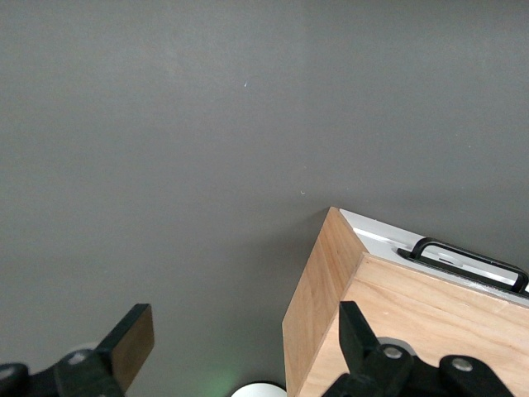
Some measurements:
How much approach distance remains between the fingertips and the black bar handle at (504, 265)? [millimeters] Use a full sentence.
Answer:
The gripper's remaining advance to be level with the black bar handle at (504, 265) is 264 millimeters.
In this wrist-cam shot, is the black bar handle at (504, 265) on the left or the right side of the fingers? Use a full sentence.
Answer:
The black bar handle at (504, 265) lies to the gripper's right.
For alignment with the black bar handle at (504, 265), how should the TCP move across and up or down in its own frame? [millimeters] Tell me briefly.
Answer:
Move 332 millimeters right and 46 millimeters down.
